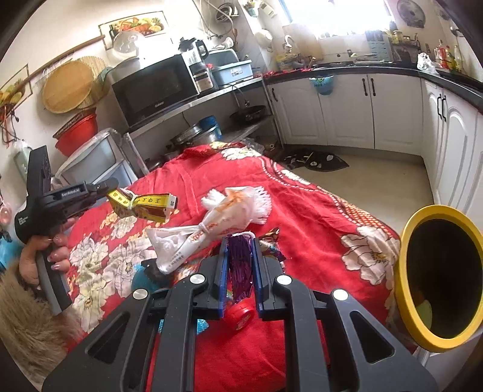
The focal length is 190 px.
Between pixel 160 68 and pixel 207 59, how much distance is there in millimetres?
655

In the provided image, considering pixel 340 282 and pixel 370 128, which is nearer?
pixel 340 282

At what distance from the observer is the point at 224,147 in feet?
2.063

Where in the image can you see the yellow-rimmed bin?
(404,271)

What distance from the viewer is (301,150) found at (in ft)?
5.224

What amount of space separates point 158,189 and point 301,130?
1.332 metres

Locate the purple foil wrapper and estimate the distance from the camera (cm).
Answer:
(239, 265), 10.7 cm

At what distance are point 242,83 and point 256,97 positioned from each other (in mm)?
341

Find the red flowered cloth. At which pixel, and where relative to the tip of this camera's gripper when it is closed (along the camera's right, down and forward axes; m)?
[301,210], offset (0.100, -0.015, 0.162)

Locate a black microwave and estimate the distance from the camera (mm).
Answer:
(154, 90), 725 mm

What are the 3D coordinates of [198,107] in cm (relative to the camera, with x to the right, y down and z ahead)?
(-34.5, -75.2, 138.2)

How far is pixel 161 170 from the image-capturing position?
2.212 ft

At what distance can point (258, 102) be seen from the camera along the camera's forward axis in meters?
1.516

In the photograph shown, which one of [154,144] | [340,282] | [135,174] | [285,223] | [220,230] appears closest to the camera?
[340,282]

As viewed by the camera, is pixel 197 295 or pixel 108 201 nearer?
pixel 197 295

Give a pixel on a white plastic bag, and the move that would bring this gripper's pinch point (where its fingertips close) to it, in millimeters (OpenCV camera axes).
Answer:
(211, 228), offset (-40, 5, 115)

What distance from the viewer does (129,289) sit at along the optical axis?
10.23 inches

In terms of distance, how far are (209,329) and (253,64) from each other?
1.961m

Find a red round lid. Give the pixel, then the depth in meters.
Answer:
(239,316), 0.163 meters

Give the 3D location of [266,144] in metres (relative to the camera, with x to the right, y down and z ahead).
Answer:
(0.221, -0.440, 1.481)

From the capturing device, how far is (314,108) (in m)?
1.252

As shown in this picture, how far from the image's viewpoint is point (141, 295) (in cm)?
6.1

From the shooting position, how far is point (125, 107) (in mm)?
692
